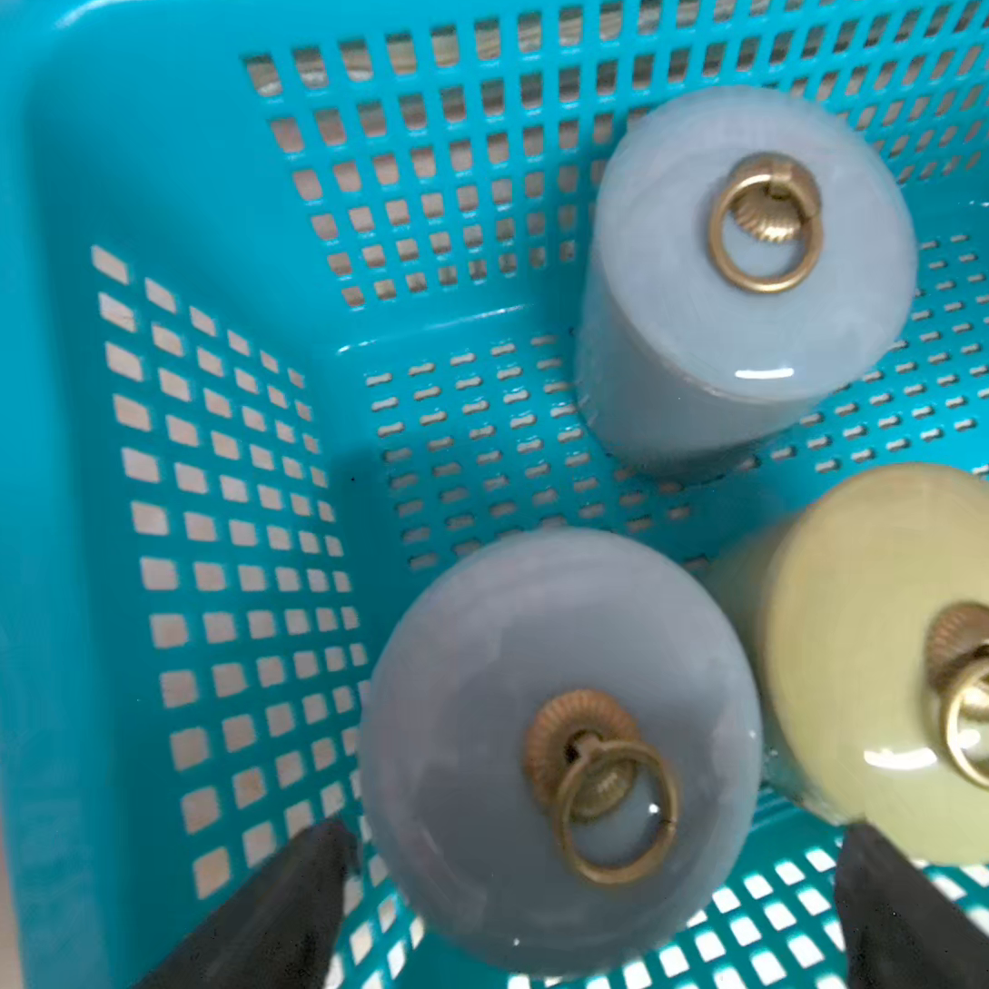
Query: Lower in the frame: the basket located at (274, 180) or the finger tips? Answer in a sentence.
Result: The finger tips are lower in the frame.
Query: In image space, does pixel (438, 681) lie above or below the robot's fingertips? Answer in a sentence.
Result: Pixel (438, 681) appears above the robot's fingertips in the photo.
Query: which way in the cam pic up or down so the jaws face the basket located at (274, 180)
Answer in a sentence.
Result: In the wrist camera frame, the gripper points at the basket located at (274, 180) by going up.
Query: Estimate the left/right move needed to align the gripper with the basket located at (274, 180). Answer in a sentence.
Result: The left-right offset of the basket located at (274, 180) with respect to the end effector is 81 millimeters left.
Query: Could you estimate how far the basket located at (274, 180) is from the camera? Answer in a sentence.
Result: The distance between the lens and the basket located at (274, 180) is 161 millimeters.
